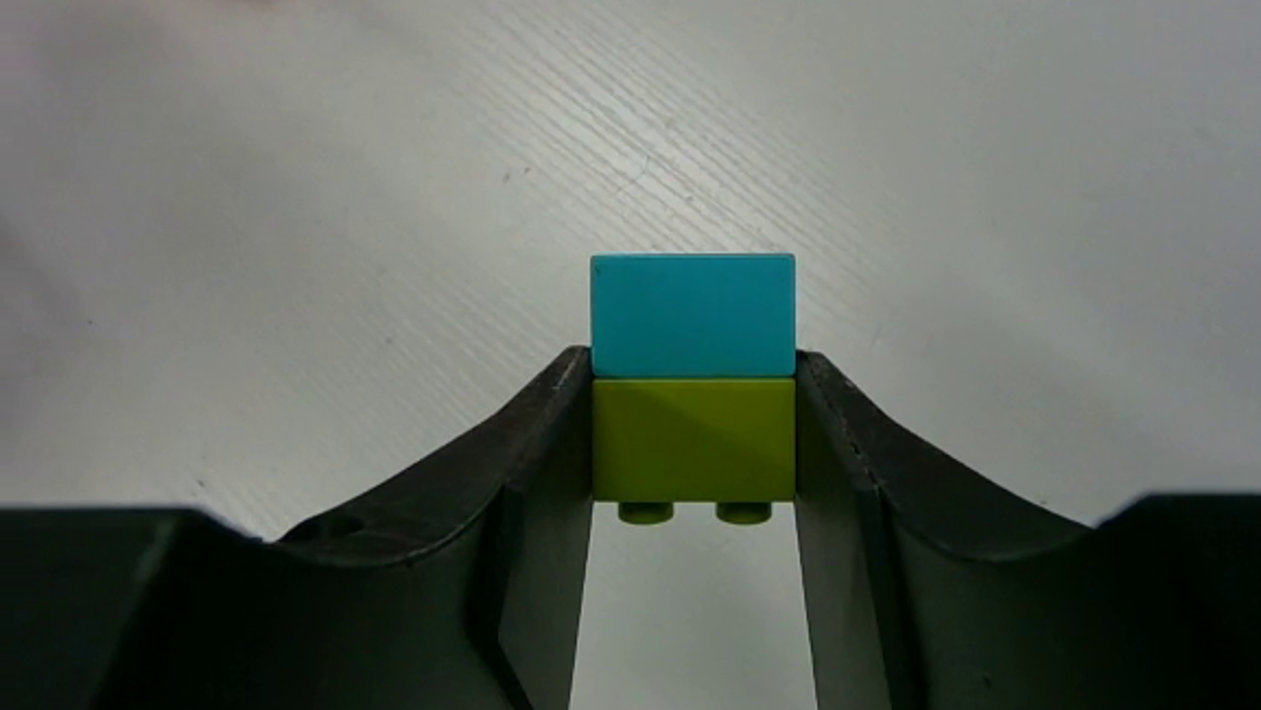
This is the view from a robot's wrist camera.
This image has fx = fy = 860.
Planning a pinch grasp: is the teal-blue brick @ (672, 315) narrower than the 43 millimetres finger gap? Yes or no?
Yes

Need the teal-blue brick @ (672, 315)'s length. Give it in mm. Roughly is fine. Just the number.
31

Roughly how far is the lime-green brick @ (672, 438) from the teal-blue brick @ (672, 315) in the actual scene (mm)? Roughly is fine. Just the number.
19

